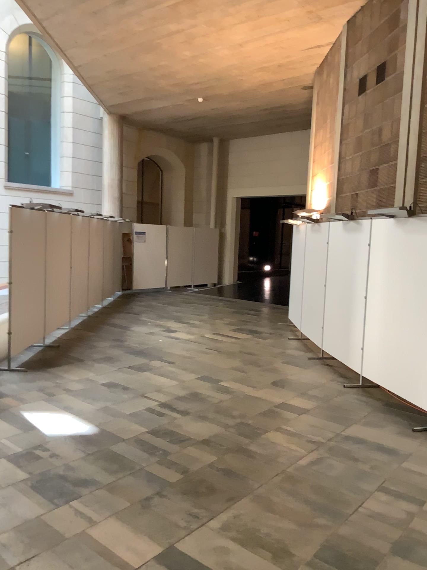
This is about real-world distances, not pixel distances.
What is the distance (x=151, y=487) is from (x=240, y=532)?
701 mm

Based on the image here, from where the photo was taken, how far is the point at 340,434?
13.5ft

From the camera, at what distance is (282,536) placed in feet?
8.87

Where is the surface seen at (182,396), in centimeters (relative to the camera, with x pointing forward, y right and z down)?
(485, -31, 120)

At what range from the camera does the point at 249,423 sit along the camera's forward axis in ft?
14.0

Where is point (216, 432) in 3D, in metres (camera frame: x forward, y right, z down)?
(4.05, 0.03, 1.30)

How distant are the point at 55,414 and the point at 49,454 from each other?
2.52 ft

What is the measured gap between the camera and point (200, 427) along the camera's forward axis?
412cm

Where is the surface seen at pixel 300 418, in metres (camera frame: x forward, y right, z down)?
(4.42, 0.81, 1.30)

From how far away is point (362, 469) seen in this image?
3500 mm

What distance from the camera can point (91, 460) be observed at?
11.4 feet

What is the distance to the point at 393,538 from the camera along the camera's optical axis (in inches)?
107

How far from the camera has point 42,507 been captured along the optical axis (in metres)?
2.87

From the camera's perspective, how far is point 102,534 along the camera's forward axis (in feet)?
8.71
